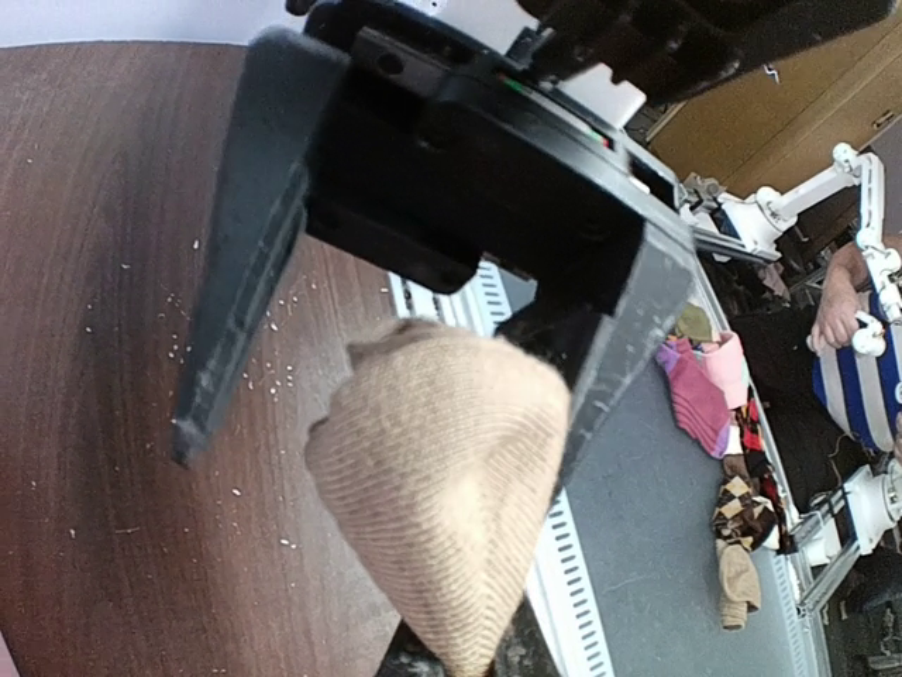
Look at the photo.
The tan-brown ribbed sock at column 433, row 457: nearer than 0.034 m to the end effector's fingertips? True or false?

false

